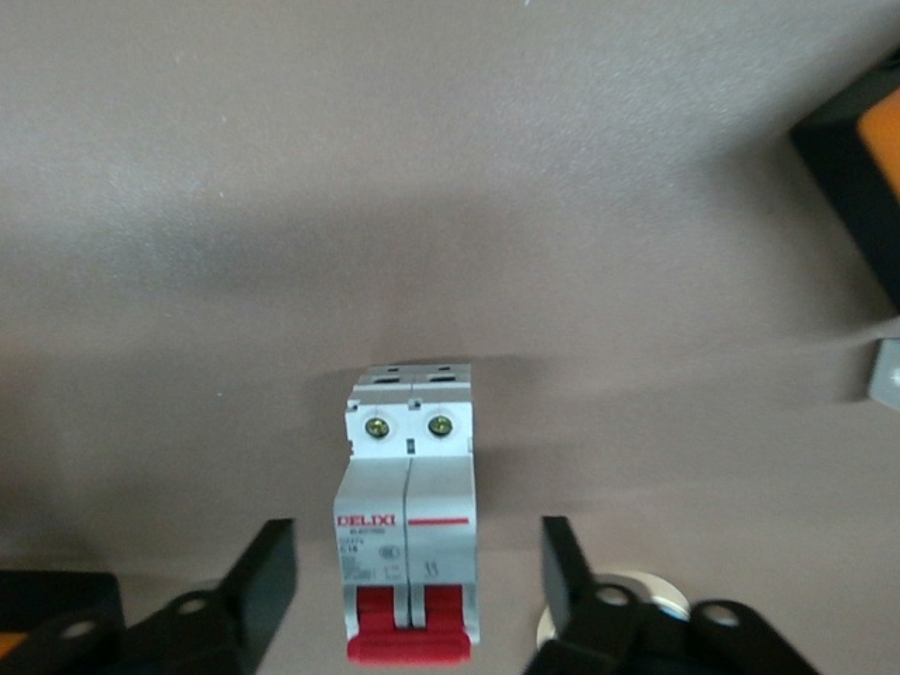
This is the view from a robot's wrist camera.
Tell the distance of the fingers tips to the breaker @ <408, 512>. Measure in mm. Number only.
35
